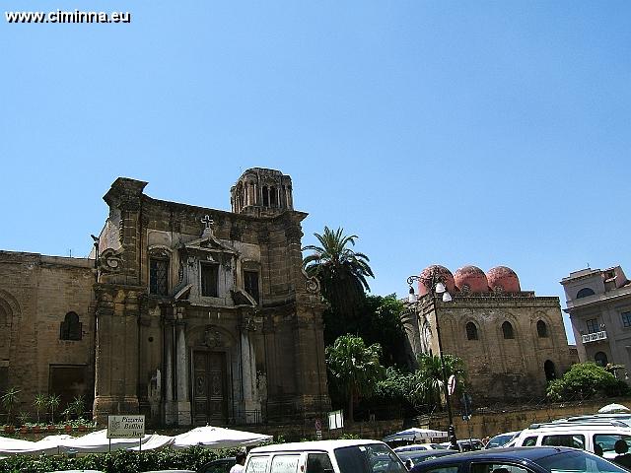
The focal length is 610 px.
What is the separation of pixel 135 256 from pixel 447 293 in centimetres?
1327

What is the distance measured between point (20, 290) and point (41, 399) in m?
6.22

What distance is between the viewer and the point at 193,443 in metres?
18.2

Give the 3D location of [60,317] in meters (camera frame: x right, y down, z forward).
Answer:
(-12.95, 4.13, 31.08)

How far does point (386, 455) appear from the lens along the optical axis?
826cm

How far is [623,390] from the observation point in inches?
1667

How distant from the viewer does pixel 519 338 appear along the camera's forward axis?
156ft

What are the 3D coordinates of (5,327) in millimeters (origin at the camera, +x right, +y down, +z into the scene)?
(-15095, 4440, 29766)

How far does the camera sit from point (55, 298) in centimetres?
3130

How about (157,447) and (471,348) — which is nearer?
(157,447)

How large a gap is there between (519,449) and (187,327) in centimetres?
2113

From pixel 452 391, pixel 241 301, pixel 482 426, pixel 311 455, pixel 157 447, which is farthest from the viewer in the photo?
pixel 482 426

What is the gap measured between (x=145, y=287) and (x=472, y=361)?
27.8 metres

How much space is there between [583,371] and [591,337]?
962cm

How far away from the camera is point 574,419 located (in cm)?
1480

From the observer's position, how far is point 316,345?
95.4 ft

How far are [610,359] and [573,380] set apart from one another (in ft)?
30.8

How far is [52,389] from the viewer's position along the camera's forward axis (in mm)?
29547

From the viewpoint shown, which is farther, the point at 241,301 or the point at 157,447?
the point at 241,301

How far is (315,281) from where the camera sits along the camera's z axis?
3055 cm

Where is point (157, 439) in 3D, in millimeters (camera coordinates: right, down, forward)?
(-4764, 6129, 18406)

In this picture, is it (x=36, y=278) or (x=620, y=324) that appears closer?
(x=36, y=278)

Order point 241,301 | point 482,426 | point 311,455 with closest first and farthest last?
1. point 311,455
2. point 241,301
3. point 482,426
